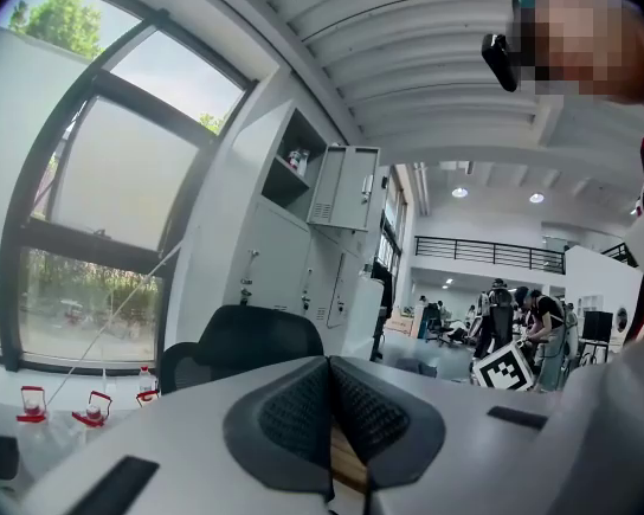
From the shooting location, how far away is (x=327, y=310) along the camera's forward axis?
96.0cm

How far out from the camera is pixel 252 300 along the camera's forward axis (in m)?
0.565

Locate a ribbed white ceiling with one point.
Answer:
[424, 65]

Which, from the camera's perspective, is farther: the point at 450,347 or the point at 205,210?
the point at 450,347

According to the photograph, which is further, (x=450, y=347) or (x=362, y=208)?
(x=450, y=347)

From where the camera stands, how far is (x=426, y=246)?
228.14 inches

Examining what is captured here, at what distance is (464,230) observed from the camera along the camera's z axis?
197.75 inches

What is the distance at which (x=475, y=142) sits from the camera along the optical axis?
4.181 feet

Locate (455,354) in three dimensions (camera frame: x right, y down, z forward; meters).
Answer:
(3.002, 2.176, 3.128)

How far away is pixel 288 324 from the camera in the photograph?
1.734 ft

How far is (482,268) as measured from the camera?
182.17 inches

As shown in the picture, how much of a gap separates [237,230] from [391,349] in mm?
3835

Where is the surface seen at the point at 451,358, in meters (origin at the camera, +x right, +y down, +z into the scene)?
(2.733, 2.111, 2.932)

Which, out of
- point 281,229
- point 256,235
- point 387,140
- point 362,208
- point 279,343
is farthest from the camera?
point 387,140

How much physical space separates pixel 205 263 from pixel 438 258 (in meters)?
6.584

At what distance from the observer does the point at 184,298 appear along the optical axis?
2.313 feet

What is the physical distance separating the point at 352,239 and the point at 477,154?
67.83 inches

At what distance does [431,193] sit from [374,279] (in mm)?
6214
